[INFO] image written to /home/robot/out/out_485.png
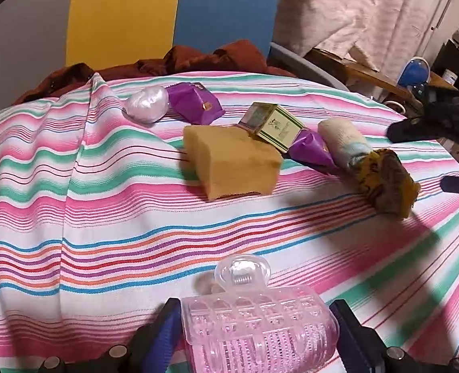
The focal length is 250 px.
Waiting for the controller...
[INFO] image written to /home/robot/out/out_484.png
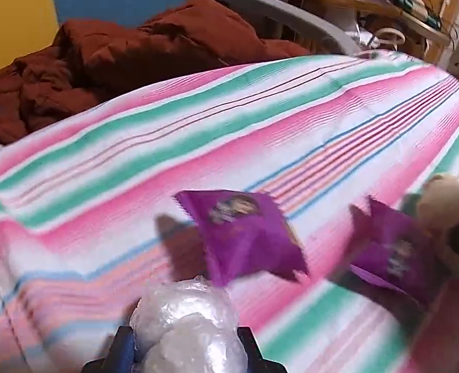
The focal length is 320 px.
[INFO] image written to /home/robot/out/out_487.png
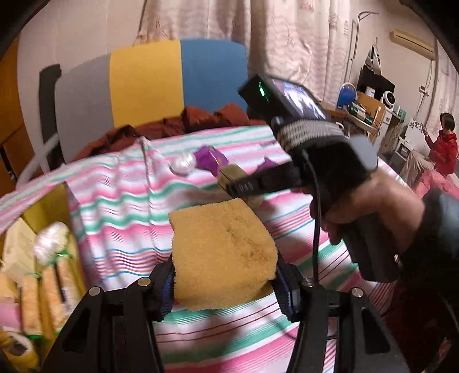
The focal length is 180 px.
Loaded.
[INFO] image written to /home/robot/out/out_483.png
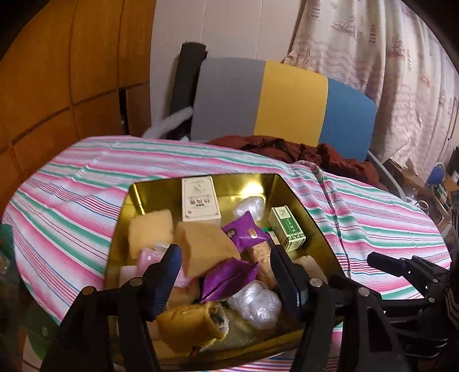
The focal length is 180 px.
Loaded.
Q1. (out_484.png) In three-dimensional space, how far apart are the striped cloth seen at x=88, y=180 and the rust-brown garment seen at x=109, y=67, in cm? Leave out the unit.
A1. 25.6

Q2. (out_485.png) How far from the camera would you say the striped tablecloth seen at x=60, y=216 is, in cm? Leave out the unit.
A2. 13.9

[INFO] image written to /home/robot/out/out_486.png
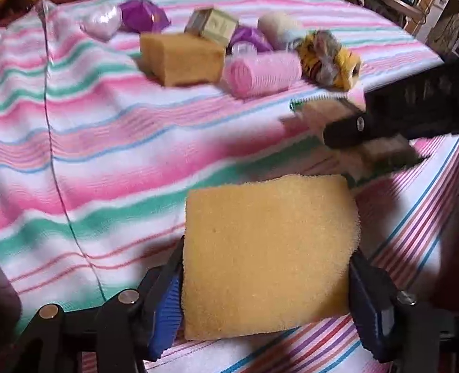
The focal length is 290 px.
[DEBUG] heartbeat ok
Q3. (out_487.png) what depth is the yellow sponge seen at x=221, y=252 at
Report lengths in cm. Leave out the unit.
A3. 10.0

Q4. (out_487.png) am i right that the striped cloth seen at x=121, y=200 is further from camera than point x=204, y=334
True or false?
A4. true

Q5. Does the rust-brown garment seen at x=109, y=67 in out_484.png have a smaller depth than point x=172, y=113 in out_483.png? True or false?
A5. true

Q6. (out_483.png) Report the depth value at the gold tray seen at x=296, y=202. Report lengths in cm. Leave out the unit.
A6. 27.1

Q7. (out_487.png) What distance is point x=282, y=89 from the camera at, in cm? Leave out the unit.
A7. 11.2

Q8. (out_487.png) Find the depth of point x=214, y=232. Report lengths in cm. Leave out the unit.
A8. 11.1

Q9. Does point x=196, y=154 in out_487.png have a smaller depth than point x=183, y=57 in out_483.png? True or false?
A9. true

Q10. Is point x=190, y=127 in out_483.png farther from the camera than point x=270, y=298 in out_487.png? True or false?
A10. true

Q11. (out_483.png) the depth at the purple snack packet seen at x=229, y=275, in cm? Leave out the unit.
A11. 14.2

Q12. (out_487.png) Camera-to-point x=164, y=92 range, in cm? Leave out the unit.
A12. 72.2

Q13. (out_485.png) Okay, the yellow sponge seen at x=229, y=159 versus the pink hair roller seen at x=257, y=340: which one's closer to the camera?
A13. pink hair roller

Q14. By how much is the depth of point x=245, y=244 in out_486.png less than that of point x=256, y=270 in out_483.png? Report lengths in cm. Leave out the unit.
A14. 4.8

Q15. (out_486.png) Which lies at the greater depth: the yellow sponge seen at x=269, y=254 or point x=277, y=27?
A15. point x=277, y=27

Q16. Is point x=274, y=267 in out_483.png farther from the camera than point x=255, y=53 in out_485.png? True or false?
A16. false

